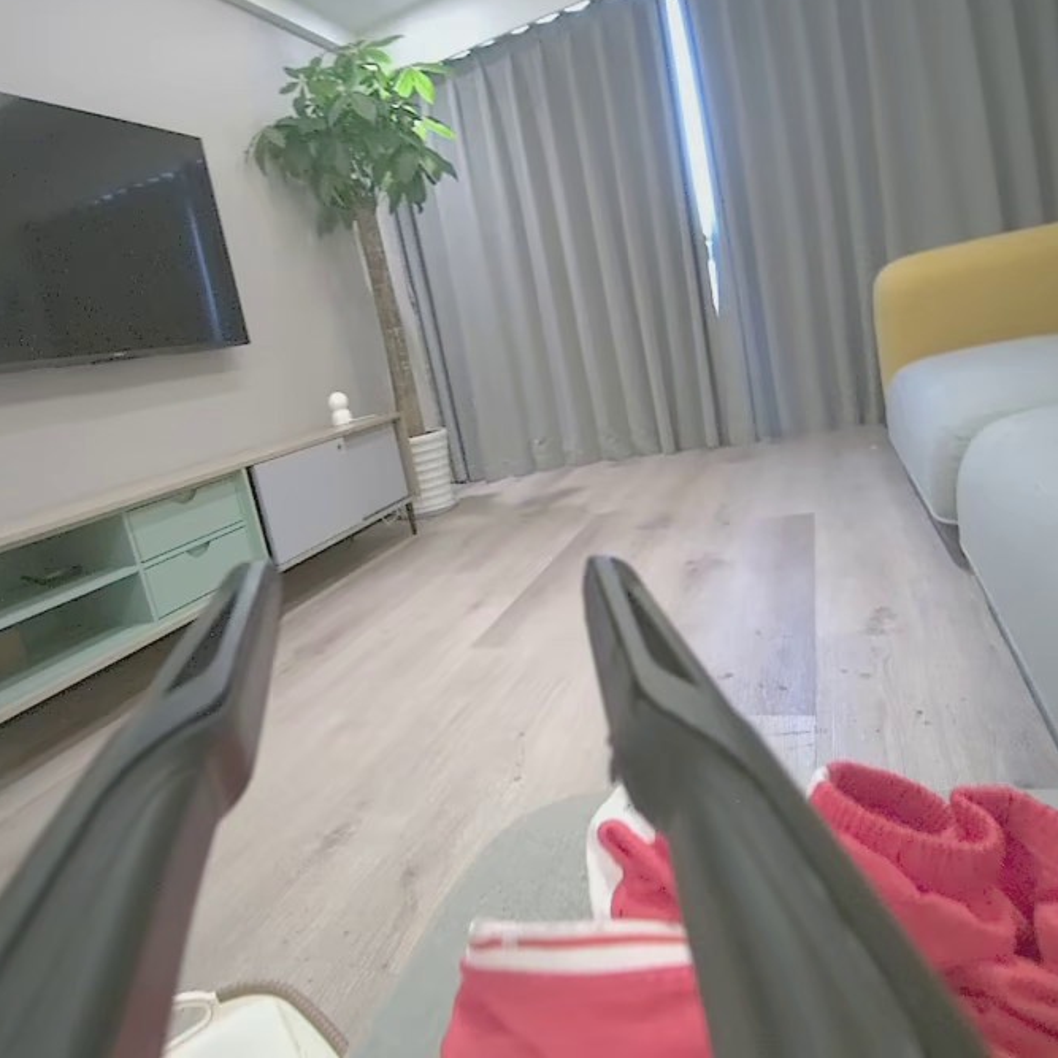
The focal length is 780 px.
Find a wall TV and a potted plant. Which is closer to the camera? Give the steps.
Wall TV: pixel (29, 218), depth ≈ 204.2 cm
Potted plant: pixel (354, 124), depth ≈ 297.0 cm
Compare the depths: 204.2 < 297.0
Closer to the camera: wall TV
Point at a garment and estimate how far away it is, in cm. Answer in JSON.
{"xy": [996, 933], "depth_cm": 21.4}
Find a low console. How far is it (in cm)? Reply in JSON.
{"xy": [76, 582], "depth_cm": 188.3}
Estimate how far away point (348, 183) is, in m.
3.248
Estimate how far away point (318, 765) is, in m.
1.426
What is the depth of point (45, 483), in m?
2.134
